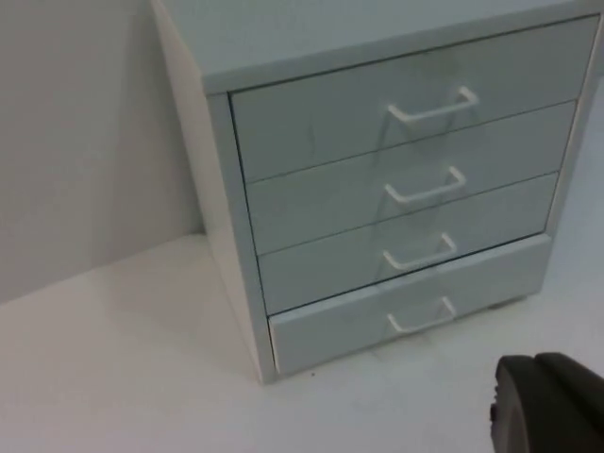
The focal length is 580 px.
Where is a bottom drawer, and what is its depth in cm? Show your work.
Pixel: (330, 330)
Edges: (274, 347), (547, 261)
Apparent size = √((547 - 274)² + (347 - 261)²) = 286 px
Real size ≈ 31.8 cm
Depth = focal length × real size / apparent size = 580 × 31.8 / 286 = 64.5 cm
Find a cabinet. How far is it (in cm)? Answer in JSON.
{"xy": [284, 57], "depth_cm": 41.3}
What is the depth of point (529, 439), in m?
0.090
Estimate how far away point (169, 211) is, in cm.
78.0
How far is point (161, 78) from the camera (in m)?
0.670
